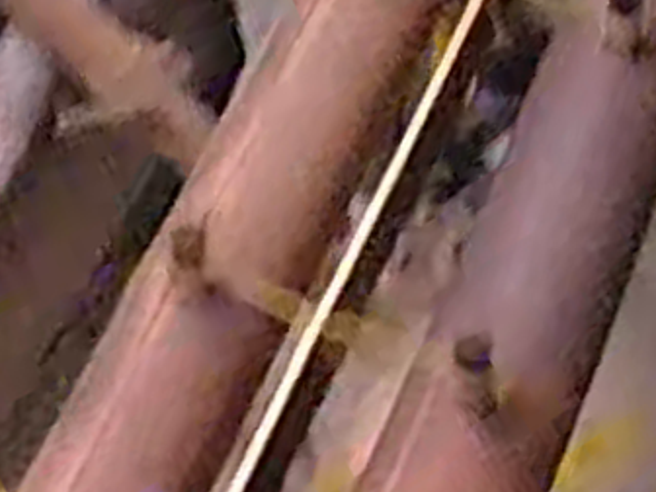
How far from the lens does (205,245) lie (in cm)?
59.9

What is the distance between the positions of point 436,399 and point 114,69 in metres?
0.762

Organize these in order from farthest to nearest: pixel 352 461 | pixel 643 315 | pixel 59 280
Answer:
pixel 643 315
pixel 59 280
pixel 352 461

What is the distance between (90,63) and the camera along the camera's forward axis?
1259mm

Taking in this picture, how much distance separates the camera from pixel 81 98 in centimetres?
126.6

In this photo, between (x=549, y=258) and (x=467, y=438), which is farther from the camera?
(x=549, y=258)

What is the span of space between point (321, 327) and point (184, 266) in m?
0.064

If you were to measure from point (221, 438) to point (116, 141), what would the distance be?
720 millimetres

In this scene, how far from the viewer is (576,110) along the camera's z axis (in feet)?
2.149

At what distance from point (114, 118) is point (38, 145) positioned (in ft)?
0.222

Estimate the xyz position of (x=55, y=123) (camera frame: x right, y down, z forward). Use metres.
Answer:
(-0.230, -0.103, 1.265)

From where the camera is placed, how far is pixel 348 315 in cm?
57.7

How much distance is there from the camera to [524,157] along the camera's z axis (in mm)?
649

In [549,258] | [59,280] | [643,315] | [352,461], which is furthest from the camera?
[643,315]

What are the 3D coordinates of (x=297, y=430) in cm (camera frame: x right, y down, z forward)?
(-1.1, 7.0, 56.3)

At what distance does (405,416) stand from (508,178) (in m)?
0.134

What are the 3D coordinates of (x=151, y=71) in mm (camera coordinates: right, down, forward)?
(-151, -149, 1272)

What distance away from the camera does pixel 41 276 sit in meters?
1.267

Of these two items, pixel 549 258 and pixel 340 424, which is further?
pixel 549 258

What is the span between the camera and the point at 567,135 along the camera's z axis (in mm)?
651

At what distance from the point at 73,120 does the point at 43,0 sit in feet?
0.348

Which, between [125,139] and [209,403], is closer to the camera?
[209,403]

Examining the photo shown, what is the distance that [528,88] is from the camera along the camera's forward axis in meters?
0.663
